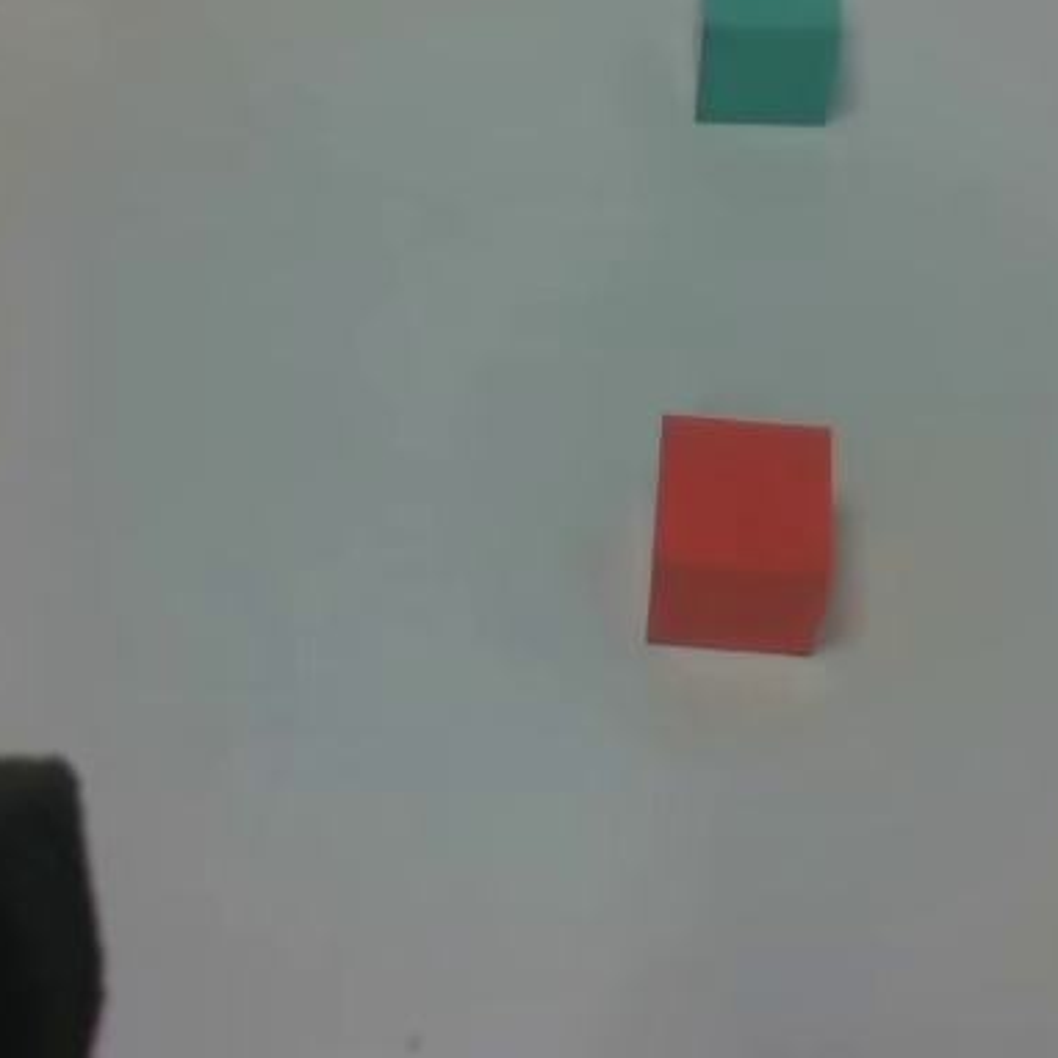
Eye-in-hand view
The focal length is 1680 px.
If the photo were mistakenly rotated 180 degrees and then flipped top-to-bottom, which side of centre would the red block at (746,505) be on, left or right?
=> left
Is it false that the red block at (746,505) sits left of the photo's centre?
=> yes
